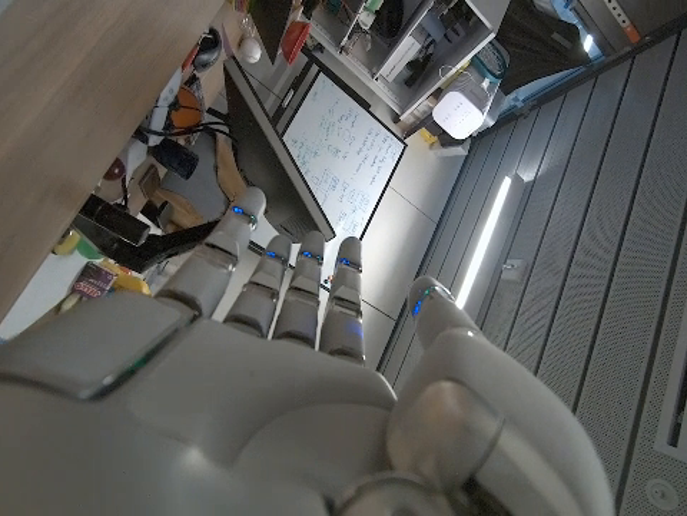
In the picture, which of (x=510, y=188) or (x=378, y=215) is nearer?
(x=510, y=188)

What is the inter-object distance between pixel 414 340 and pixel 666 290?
1408 mm

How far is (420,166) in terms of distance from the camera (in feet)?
8.960

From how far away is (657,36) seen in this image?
5.549ft

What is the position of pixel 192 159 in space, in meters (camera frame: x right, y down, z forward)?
(-0.446, -0.268, 0.971)

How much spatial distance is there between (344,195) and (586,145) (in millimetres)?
1479

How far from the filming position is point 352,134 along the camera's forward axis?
2.234 m

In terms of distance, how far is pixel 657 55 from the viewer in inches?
65.90

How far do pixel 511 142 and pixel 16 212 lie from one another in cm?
279.9

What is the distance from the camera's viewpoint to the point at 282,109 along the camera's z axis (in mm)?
2096

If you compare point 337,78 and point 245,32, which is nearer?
point 245,32

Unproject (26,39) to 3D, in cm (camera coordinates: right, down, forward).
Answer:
(-22.9, -14.6, 24.4)

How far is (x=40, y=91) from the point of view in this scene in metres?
0.279

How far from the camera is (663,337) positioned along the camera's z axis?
107.0 cm

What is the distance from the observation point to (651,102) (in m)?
1.566

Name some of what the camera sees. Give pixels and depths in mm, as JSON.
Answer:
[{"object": "tabletop", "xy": [19, 131], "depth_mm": 281}]

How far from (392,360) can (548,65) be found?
2166mm
